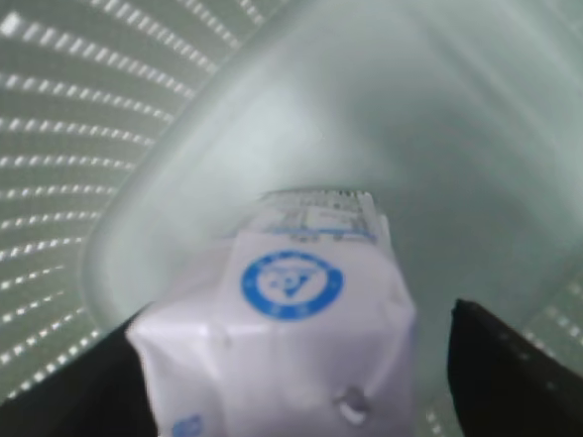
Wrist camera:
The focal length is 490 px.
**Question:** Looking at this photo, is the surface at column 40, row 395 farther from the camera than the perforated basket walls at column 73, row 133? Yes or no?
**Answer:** No.

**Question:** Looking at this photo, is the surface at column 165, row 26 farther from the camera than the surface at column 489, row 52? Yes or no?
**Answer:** No.

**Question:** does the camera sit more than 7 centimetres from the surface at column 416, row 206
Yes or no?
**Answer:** Yes.

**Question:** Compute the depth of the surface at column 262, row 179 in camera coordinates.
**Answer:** ~17.0 centimetres.

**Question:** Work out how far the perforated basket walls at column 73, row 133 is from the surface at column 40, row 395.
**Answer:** ~7.1 centimetres.

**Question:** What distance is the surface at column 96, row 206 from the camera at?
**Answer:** ~16.7 centimetres.

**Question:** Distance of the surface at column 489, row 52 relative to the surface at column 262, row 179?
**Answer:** ~8.6 centimetres.

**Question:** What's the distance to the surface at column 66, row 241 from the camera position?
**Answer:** ~16.5 centimetres.

